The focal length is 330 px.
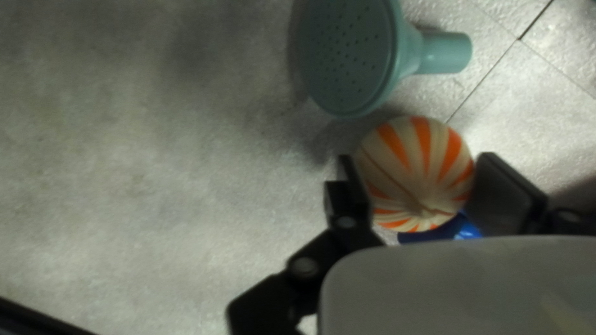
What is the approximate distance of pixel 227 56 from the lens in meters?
0.149

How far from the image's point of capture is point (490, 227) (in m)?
0.140

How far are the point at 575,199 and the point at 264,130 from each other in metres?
0.172

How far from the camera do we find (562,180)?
0.577 feet

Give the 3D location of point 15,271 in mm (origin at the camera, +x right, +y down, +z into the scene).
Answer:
(-175, 64, 209)

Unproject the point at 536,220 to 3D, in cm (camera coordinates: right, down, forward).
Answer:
(8.5, 1.8, 11.7)

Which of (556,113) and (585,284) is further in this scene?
(556,113)

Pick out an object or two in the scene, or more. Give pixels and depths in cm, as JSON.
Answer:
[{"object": "orange-and-white striped ball", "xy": [416, 177], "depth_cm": 12.4}]

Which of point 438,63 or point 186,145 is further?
point 186,145

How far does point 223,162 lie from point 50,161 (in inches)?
3.53

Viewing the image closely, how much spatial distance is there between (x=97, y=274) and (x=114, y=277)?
10 millimetres

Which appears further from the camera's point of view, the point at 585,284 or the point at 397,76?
the point at 397,76

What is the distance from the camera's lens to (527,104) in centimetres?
15.8

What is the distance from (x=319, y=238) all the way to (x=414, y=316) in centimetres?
5.2

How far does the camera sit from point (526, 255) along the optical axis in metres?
0.077

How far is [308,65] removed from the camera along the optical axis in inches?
5.34

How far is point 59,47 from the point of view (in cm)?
14.7

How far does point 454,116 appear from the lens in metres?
0.161
